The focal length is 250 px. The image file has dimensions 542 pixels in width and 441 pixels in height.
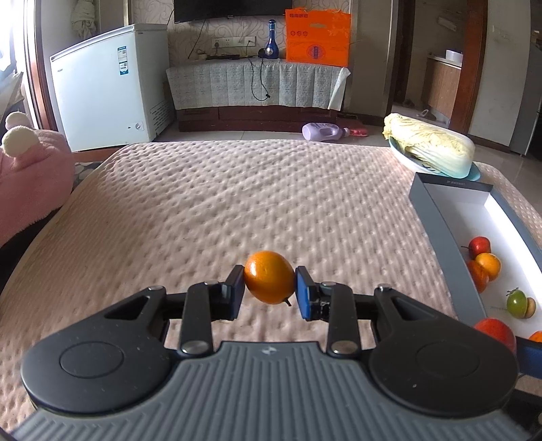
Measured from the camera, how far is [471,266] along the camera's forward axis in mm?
194

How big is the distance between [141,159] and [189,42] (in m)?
1.84

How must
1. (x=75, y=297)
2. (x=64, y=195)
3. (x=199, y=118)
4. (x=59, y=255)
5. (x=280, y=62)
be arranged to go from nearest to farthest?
1. (x=75, y=297)
2. (x=59, y=255)
3. (x=64, y=195)
4. (x=280, y=62)
5. (x=199, y=118)

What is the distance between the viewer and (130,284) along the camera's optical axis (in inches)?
8.73

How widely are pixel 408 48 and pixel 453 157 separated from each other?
331.9 cm

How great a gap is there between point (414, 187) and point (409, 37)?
3460mm

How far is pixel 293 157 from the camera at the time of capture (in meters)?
0.43

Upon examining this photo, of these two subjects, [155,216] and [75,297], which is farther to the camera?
[155,216]

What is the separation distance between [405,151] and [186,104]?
1.62 meters

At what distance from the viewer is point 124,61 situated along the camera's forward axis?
1199 mm

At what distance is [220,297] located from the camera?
10.3 cm

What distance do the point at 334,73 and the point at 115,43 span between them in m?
1.44

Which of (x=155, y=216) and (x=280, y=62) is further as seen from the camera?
(x=280, y=62)

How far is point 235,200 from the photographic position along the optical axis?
33.3cm

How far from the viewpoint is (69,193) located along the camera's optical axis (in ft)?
1.01

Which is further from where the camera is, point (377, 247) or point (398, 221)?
point (398, 221)

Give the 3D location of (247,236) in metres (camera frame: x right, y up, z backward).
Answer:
(-0.025, -0.026, -0.281)

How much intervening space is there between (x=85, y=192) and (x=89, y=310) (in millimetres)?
239

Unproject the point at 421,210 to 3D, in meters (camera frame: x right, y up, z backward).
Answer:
(0.204, 0.002, -0.298)

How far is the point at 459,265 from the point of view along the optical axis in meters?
0.20

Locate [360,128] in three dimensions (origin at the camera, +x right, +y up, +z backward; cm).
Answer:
(68.5, 63.4, -176.4)

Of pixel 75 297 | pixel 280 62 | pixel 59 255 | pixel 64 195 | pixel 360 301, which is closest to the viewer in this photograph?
pixel 360 301

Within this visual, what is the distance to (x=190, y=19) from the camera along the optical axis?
1489 millimetres
